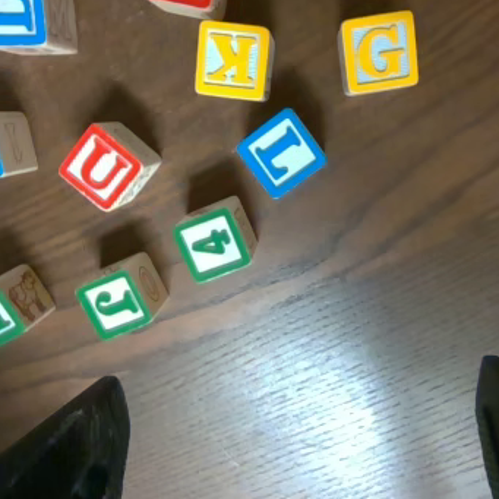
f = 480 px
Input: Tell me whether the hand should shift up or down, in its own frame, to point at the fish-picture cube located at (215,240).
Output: down
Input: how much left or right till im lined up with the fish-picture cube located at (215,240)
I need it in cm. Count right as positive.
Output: -3.4
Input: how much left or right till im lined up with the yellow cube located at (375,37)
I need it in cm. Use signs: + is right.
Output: +3.6
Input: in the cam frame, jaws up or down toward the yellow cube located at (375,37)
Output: up
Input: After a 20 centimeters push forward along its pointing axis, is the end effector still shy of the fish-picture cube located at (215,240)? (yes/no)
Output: No
